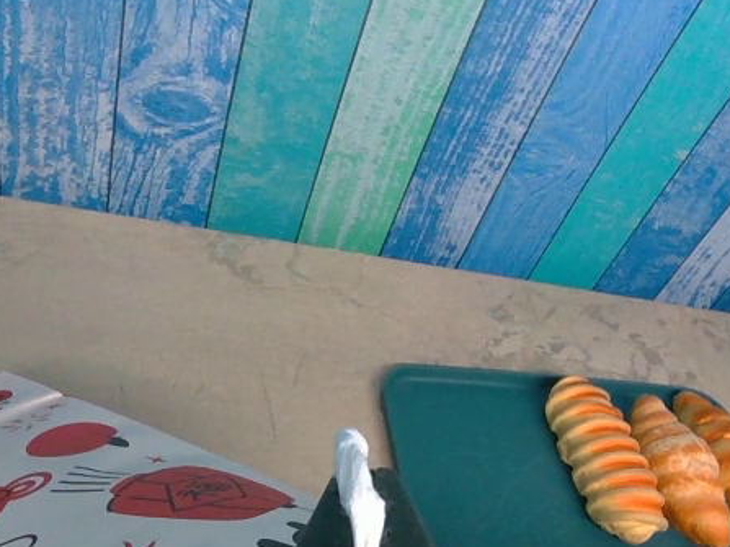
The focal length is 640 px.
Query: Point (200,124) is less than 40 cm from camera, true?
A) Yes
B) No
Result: B
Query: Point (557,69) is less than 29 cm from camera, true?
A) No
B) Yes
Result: A
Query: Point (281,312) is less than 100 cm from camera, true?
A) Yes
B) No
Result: A
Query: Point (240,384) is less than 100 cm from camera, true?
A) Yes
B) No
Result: A
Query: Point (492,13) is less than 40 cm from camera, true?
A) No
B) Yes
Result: A
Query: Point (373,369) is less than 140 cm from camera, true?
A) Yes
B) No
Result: A
